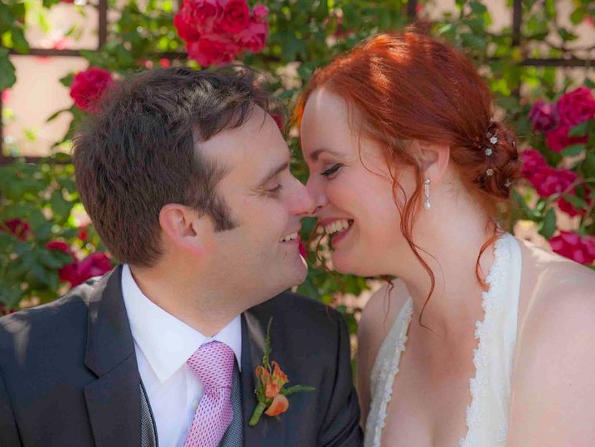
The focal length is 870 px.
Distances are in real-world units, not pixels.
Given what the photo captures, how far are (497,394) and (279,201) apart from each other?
80cm

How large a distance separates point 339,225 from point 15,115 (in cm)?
242

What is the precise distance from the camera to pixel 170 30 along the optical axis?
3.14 meters

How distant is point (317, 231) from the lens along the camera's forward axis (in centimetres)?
267

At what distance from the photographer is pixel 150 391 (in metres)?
2.31

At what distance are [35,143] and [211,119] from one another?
6.34ft

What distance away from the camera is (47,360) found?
219 cm

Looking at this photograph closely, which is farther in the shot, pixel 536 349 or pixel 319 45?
pixel 319 45

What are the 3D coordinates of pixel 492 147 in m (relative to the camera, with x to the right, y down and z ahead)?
(0.55, -0.21, 2.43)

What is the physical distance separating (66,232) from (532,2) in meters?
1.79

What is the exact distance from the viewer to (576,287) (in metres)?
2.30

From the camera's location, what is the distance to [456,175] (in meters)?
2.44

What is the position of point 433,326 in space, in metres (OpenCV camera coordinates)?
(0.41, 0.31, 2.62)

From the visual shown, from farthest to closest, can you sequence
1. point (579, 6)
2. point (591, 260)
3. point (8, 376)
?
point (579, 6)
point (591, 260)
point (8, 376)

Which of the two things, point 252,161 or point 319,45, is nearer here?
point 252,161

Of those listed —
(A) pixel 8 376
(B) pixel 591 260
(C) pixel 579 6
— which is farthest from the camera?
(C) pixel 579 6

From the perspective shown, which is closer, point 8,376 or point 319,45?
point 8,376

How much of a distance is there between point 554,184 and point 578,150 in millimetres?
146

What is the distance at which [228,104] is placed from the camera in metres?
2.35

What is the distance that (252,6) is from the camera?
115 inches

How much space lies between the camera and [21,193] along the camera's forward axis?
116 inches

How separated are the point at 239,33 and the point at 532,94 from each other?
4.02ft

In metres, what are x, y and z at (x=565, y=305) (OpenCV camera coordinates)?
(0.71, 0.22, 2.27)
